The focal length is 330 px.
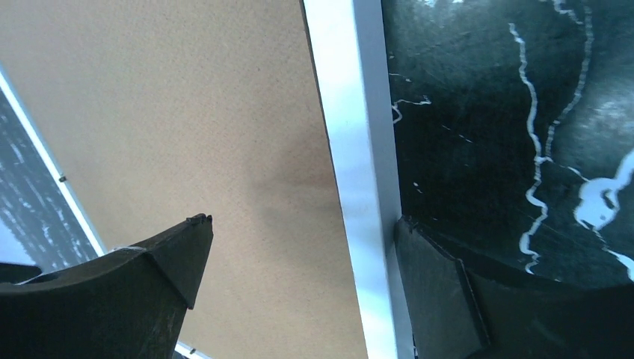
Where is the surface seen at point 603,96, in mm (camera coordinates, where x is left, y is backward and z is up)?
(-89, -100, 27)

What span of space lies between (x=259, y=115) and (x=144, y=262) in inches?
3.55

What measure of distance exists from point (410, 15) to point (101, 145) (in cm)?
24.2

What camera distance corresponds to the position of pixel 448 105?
0.409ft

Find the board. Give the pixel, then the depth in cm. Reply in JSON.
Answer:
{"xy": [187, 112], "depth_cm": 18.4}

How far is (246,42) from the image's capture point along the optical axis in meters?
0.143

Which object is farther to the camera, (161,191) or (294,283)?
(161,191)

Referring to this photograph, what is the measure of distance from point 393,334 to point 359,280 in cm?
3.3

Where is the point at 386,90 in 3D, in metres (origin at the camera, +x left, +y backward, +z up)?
(-0.026, -0.124, 0.035)

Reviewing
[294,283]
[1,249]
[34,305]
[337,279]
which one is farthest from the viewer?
[1,249]

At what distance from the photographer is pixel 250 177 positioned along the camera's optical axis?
0.181 metres

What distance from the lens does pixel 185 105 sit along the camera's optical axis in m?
0.182

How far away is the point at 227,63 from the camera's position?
154mm

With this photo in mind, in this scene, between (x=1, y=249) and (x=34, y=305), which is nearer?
(x=34, y=305)

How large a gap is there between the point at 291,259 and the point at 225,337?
5.95 inches

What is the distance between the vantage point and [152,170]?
0.228 m

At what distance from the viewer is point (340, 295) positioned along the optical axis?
187 millimetres

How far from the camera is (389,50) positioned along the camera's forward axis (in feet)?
0.416
